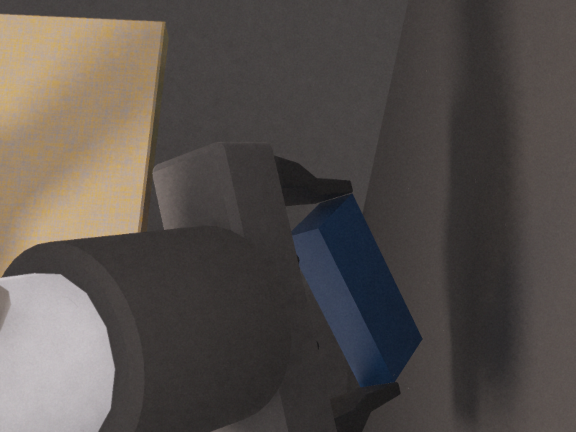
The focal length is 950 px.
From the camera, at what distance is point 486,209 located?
40.7 centimetres

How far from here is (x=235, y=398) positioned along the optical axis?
307 mm

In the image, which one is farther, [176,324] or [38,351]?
[176,324]

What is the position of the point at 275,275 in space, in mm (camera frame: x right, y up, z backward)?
(-4, -20, -325)

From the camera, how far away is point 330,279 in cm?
40.5

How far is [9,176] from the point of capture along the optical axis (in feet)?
2.406

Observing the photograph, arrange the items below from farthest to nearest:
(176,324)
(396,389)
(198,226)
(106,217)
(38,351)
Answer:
(106,217)
(396,389)
(198,226)
(176,324)
(38,351)

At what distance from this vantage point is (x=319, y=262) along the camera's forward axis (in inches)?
15.88

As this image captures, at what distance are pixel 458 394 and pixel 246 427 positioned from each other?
0.147m

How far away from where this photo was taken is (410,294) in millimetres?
658

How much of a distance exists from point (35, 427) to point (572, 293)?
15.5cm

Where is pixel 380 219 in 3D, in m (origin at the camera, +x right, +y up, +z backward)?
(0.090, -0.004, -0.919)

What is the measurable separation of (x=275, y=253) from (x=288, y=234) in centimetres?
1.2

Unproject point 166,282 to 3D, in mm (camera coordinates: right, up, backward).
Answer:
(-37, -20, -286)

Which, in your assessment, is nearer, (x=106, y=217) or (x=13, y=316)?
(x=13, y=316)

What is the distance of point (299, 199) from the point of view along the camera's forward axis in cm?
40.4

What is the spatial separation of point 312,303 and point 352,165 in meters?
0.228

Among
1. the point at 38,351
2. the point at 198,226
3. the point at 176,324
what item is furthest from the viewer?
the point at 198,226

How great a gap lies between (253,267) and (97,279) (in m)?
0.064

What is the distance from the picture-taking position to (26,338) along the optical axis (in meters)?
0.249

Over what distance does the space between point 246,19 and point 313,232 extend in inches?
46.93

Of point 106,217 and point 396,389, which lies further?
point 106,217

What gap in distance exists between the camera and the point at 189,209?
0.352 m
